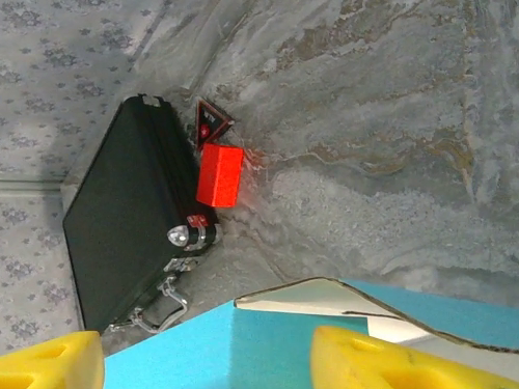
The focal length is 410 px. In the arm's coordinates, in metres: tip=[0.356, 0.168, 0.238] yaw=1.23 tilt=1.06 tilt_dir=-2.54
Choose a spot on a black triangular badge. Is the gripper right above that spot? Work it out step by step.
Black triangular badge: at (214, 122)
Where the gripper would land: (254, 338)
Gap right in the picture ≈ -0.265 m
Gap up in the picture ≈ 0.146 m
Picture right, in the arm's axes = (cos(yaw), sin(yaw)) = (cos(1.23), sin(1.23)) = (0.334, 0.942)
Picture up, in the arm's axes = (-sin(yaw), cos(yaw)) = (-0.942, 0.334)
Move = gap right * picture right + gap up * picture up = -0.265 * (0.334, 0.942) + 0.146 * (-0.942, 0.334) = (-0.226, -0.201) m
New position = tip + move = (0.356, 0.168) + (-0.226, -0.201) = (0.130, -0.033) m
Distance to move = sqrt((-0.226)^2 + (-0.201)^2) = 0.302 m
Lined up (within 0.02 m)? 0.302 >= 0.02, so no
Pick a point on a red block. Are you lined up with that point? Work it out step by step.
Red block: at (220, 161)
Where the gripper would land: (254, 338)
Gap right in the picture ≈ -0.234 m
Gap up in the picture ≈ 0.097 m
Picture right, in the arm's axes = (cos(yaw), sin(yaw)) = (cos(1.23), sin(1.23)) = (0.334, 0.942)
Picture up, in the arm's axes = (-sin(yaw), cos(yaw)) = (-0.942, 0.334)
Move = gap right * picture right + gap up * picture up = -0.234 * (0.334, 0.942) + 0.097 * (-0.942, 0.334) = (-0.170, -0.188) m
New position = tip + move = (0.356, 0.168) + (-0.170, -0.188) = (0.186, -0.020) m
Distance to move = sqrt((-0.170)^2 + (-0.188)^2) = 0.253 m
Lined up (within 0.02 m)? 0.253 >= 0.02, so no
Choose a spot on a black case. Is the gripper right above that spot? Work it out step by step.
Black case: at (133, 213)
Where the gripper would land: (254, 338)
Gap right in the picture ≈ -0.346 m
Gap up in the picture ≈ 0.052 m
Picture right, in the arm's axes = (cos(yaw), sin(yaw)) = (cos(1.23), sin(1.23)) = (0.334, 0.942)
Picture up, in the arm's axes = (-sin(yaw), cos(yaw)) = (-0.942, 0.334)
Move = gap right * picture right + gap up * picture up = -0.346 * (0.334, 0.942) + 0.052 * (-0.942, 0.334) = (-0.165, -0.309) m
New position = tip + move = (0.356, 0.168) + (-0.165, -0.309) = (0.191, -0.141) m
Distance to move = sqrt((-0.165)^2 + (-0.309)^2) = 0.350 m
Lined up (within 0.02 m)? 0.350 >= 0.02, so no
